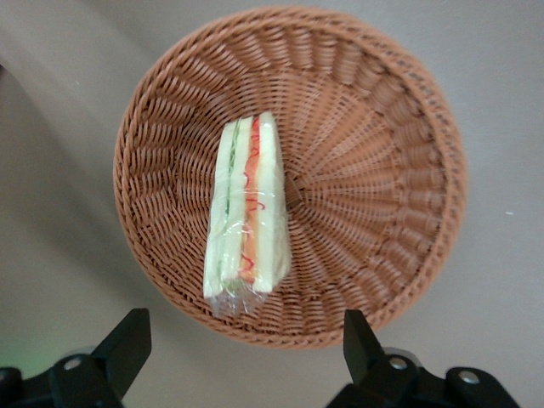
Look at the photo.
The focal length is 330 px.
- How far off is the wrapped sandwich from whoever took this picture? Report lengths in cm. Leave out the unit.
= 22.6
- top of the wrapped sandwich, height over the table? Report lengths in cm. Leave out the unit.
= 13.0
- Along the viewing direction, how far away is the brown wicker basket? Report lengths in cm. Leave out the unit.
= 29.4
